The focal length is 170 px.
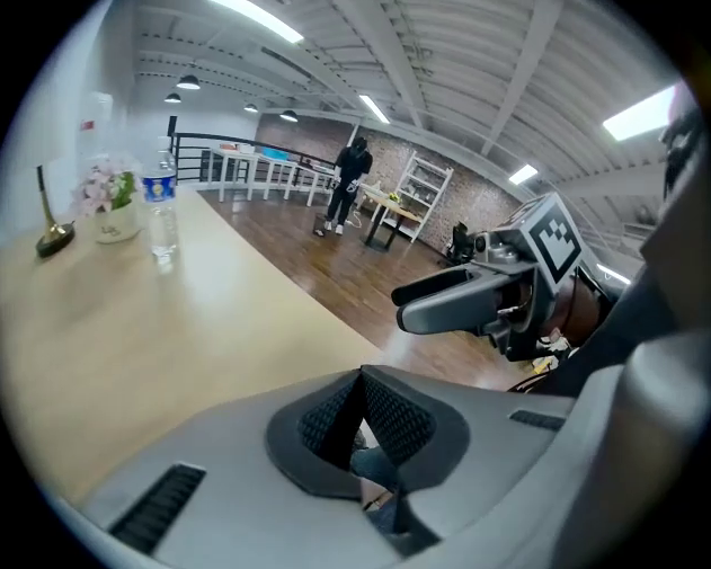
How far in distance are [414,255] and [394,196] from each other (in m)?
1.419

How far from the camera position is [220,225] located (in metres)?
0.374

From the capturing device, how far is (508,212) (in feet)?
10.295

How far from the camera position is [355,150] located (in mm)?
1841

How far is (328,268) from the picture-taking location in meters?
1.783

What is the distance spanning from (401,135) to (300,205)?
336.8 cm

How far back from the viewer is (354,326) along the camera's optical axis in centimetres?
130.6

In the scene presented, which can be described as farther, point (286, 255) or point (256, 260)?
point (286, 255)

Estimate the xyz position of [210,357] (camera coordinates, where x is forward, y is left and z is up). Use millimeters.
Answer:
(166, 181, -93)

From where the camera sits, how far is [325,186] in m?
4.605

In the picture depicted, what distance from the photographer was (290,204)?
115.35 inches

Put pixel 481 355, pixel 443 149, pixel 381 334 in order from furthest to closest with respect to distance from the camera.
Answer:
pixel 443 149, pixel 481 355, pixel 381 334

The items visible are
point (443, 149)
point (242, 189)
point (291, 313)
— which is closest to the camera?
point (291, 313)

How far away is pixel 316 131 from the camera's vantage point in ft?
13.546

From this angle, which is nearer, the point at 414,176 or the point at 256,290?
the point at 256,290

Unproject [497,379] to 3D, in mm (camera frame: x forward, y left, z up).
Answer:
(1362, -1499, -1022)

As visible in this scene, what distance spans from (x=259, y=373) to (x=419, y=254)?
12.379ft

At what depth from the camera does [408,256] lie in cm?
310.6

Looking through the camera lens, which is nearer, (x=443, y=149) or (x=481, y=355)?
(x=481, y=355)

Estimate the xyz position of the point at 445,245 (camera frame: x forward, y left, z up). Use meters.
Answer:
(4.139, -2.396, 1.041)

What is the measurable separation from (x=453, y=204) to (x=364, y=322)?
4107mm

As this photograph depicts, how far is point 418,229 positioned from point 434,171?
1.526 metres

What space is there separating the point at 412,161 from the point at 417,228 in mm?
1707
